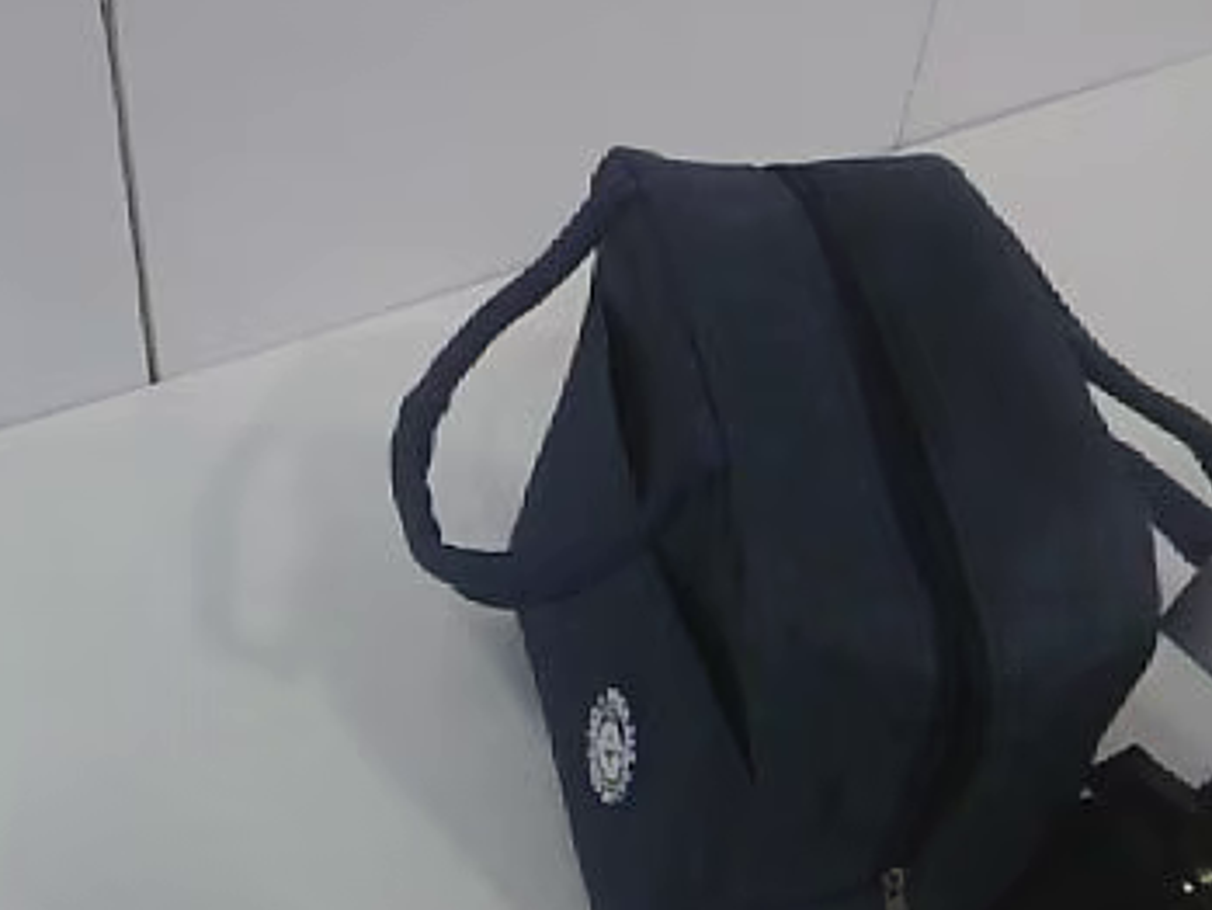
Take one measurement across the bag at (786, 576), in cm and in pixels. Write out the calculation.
Actual size ≈ 20.4 cm
Edges: (575, 823), (1043, 278)
Apparent size = sqrt((1043 - 575)^2 + (823 - 278)^2) = 718 px
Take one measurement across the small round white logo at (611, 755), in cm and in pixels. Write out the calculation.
Actual size ≈ 3.3 cm
Edges: (611, 689), (611, 804)
Apparent size = 804 - 689 = 115 px
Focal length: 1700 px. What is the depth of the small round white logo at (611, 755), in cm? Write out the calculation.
Distance from the camera = focal length * actual size / apparent size = 1700 * 3.3 / 115 = 48.8 cm
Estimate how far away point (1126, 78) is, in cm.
92.4
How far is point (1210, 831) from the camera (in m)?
0.39
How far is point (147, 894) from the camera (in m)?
0.54
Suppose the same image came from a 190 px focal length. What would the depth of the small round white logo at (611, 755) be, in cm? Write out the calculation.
Distance from the camera = focal length * actual size / apparent size = 190 * 3.3 / 115 = 5.5 cm
